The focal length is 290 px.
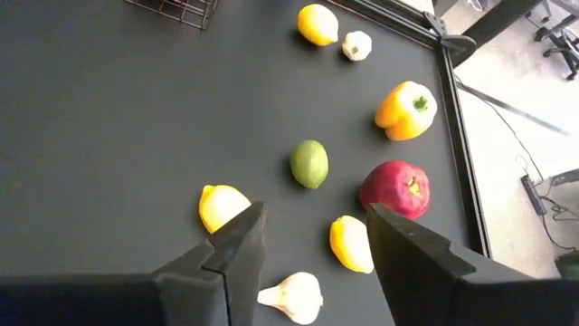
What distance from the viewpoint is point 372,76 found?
0.52m

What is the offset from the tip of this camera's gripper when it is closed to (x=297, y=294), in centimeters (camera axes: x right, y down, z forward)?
(-0.5, 11.1, 18.0)

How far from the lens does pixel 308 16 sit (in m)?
0.45

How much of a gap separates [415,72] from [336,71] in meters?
0.20

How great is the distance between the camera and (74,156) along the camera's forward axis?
11.29 inches

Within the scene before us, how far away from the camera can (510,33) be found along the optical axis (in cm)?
310.0

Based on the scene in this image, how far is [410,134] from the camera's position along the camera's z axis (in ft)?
1.42

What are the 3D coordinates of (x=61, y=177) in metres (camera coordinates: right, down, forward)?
(-0.219, 0.013, 0.276)

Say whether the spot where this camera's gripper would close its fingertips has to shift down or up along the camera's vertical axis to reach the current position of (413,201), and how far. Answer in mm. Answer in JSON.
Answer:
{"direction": "down", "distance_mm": 25}

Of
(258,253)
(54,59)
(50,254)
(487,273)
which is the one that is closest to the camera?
(487,273)

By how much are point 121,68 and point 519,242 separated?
7.750 feet

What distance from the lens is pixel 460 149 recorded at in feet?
1.73

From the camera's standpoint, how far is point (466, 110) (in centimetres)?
220.4

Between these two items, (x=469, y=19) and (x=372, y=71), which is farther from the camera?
(x=469, y=19)

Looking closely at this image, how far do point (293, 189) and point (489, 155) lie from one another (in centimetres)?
225.8

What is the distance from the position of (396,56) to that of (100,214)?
0.55 metres

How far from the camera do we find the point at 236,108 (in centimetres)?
38.2

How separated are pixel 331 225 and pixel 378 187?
7.6cm

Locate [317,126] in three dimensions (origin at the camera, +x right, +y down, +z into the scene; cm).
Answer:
(3.7, -5.5, 42.5)

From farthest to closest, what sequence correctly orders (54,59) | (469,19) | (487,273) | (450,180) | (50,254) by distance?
(469,19) > (450,180) > (54,59) > (50,254) > (487,273)

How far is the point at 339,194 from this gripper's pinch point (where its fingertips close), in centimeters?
29.4

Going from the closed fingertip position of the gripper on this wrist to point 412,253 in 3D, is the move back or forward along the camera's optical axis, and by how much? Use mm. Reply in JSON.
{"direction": "back", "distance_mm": 36}

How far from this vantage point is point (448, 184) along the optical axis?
493mm

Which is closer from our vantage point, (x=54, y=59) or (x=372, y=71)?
(x=54, y=59)

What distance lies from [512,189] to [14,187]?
2572mm

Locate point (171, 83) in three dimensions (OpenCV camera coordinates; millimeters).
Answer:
(-147, -99, 357)

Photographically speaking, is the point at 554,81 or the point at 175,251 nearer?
the point at 175,251
